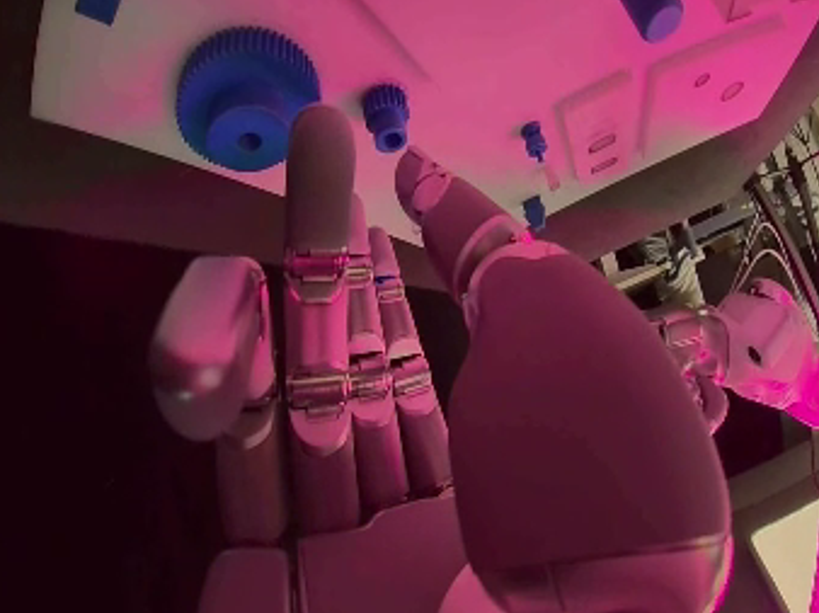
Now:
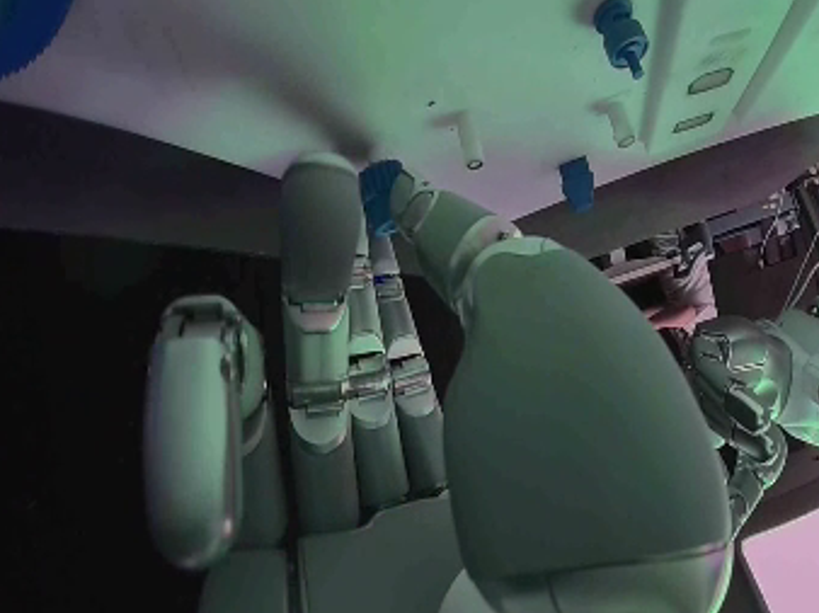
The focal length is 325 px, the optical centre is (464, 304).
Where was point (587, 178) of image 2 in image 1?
[540, 210]
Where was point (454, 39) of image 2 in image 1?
[451, 156]
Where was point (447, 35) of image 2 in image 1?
[448, 155]
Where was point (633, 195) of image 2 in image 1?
[588, 214]
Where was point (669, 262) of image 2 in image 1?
[661, 268]
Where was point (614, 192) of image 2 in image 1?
[568, 215]
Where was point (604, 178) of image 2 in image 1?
[553, 208]
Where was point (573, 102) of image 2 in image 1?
[519, 170]
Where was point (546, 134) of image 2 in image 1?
[507, 188]
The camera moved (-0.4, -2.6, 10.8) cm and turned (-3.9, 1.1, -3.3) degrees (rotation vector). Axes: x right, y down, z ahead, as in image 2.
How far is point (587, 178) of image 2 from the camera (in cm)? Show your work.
In image 1: (540, 210)
Lens distortion: too large to triangulate
Depth: about 17.7 cm
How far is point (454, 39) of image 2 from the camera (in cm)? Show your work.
In image 1: (451, 156)
Lens distortion: too large to triangulate
Depth: about 8.5 cm
